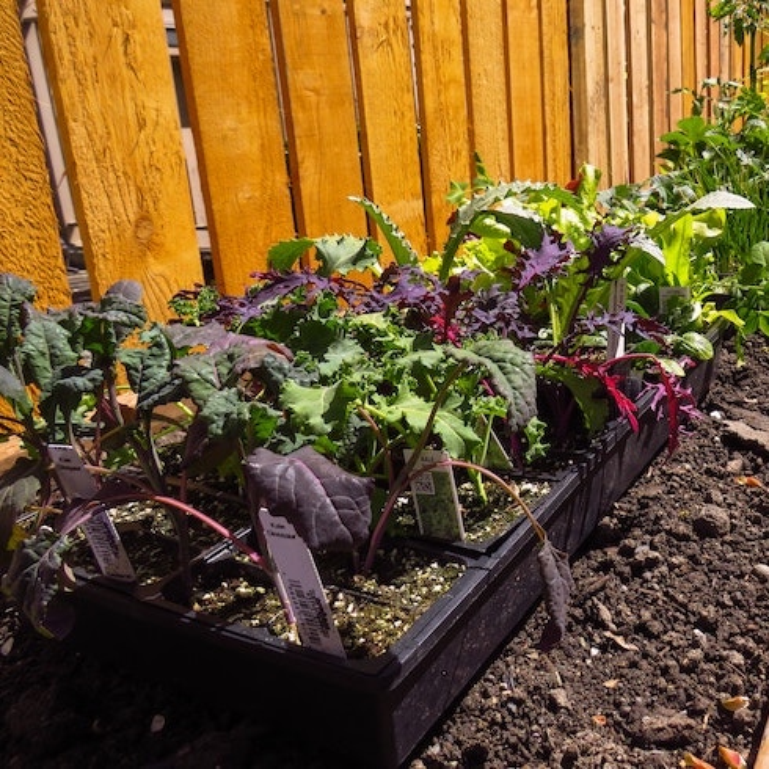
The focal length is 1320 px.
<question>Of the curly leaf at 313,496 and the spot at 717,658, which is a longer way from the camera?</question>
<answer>the spot at 717,658</answer>
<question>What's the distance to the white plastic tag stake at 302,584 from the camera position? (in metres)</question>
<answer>approximately 0.773 m</answer>
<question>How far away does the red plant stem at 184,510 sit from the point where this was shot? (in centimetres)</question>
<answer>approximately 83.5 cm</answer>
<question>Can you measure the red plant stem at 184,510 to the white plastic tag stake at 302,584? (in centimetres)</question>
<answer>approximately 10.7 cm</answer>
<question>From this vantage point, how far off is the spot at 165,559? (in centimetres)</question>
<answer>approximately 93.5 cm</answer>
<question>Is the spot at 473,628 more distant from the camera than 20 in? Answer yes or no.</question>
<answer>yes</answer>
